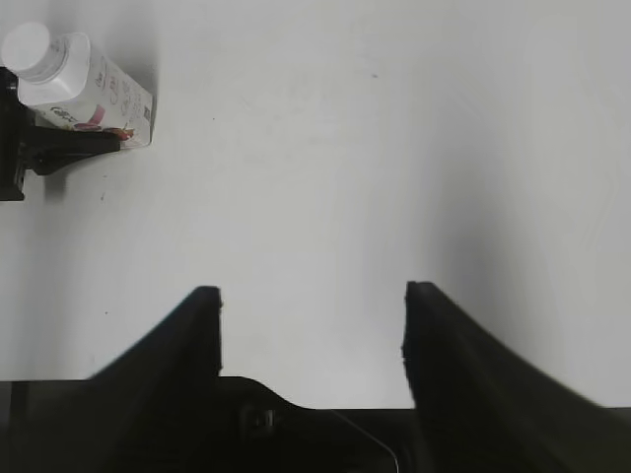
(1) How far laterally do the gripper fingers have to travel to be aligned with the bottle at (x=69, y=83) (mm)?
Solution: 171 left
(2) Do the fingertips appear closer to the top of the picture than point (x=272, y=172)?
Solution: no
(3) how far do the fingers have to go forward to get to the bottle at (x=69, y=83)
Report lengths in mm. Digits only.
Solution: 266
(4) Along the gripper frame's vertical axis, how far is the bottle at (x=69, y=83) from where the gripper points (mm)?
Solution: 17 up
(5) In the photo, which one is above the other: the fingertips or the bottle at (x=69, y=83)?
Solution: the bottle at (x=69, y=83)
